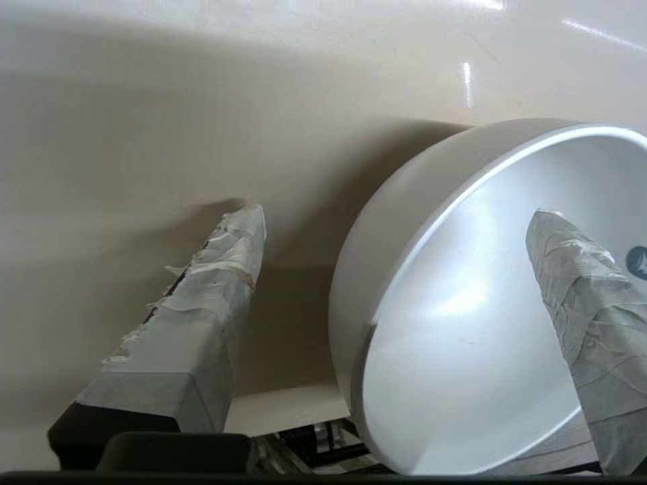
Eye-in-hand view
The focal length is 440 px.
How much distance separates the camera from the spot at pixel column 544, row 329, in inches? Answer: approx. 6.4 in
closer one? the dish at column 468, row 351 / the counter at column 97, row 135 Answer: the counter
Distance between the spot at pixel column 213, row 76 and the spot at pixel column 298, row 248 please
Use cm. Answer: approx. 5.9 cm
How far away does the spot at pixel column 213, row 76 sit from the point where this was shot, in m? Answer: approx. 0.114 m
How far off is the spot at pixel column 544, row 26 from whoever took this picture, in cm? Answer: approx. 14.4 cm
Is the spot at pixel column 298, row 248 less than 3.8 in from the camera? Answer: no
